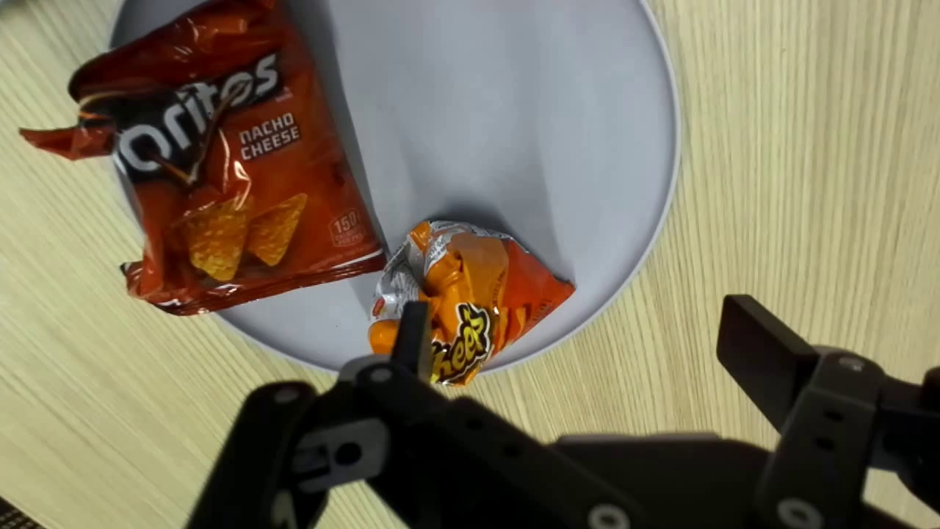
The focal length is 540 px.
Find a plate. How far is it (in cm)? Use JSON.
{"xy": [602, 109], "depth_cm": 25.2}
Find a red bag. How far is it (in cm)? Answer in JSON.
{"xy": [220, 162], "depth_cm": 21.1}
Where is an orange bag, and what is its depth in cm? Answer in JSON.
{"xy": [478, 294], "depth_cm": 23.4}
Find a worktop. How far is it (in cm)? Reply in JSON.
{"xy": [807, 148], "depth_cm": 27.1}
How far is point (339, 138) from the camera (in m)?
0.256
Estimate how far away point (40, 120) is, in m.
0.252
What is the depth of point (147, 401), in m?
0.355
